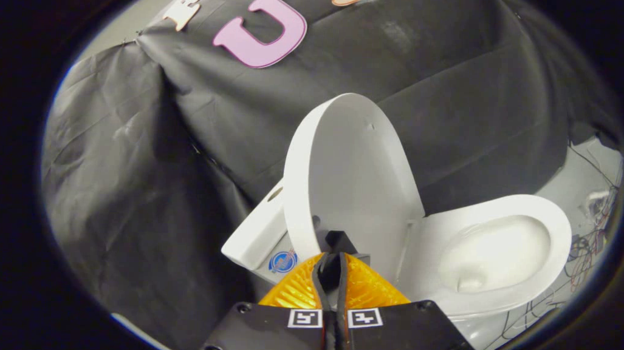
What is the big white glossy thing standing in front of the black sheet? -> A toilet
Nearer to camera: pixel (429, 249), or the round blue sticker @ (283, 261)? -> round blue sticker @ (283, 261)
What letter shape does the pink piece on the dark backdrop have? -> A letter U
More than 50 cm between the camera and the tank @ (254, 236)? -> no
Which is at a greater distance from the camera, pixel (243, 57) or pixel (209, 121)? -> pixel (209, 121)
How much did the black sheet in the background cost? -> Can't tell from the photo
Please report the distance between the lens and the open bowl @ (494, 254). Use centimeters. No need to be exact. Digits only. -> 27
